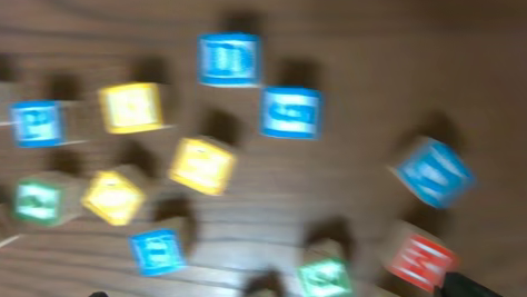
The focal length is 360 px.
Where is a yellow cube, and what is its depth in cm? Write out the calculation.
Position in the image: (130, 101)
Opposite edges: (128, 83), (135, 131)
Apparent span = √((135 − 128)² + (131 − 83)²) = 49 px
Real span ≈ 3.1 cm
Distance from the camera = focal length × real span / apparent span = 360 × 3.1 / 49 = 22.8 cm
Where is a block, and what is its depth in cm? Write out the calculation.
Position in the image: (291, 107)
Opposite edges: (260, 111), (320, 114)
Apparent span = √((320 − 260)² + (114 − 111)²) = 60 px
Real span ≈ 3.7 cm
Distance from the camera = focal length × real span / apparent span = 360 × 3.7 / 60 = 22.2 cm
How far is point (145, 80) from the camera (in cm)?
25.9
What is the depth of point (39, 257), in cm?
29.7
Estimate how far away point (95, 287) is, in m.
0.30
